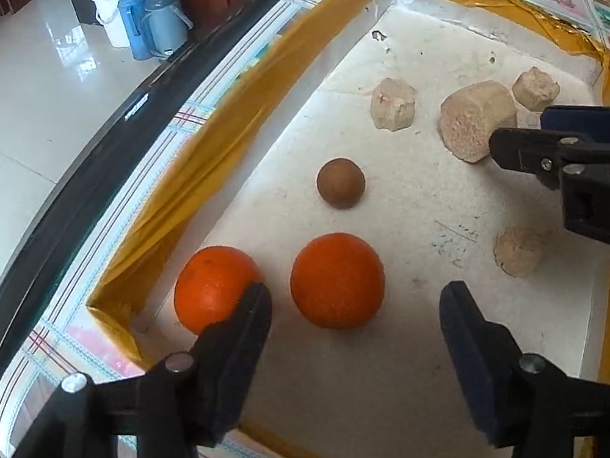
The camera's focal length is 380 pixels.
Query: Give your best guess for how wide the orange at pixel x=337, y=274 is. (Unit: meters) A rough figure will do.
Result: 0.03 meters
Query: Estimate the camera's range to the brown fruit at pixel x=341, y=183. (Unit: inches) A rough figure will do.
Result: 6 inches
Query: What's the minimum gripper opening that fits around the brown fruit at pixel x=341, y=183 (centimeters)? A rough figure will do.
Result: 2 centimeters
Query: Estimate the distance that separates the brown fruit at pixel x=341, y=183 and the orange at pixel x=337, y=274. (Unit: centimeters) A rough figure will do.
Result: 5 centimeters
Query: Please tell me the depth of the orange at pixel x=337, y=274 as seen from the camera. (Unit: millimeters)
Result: 123 millimeters
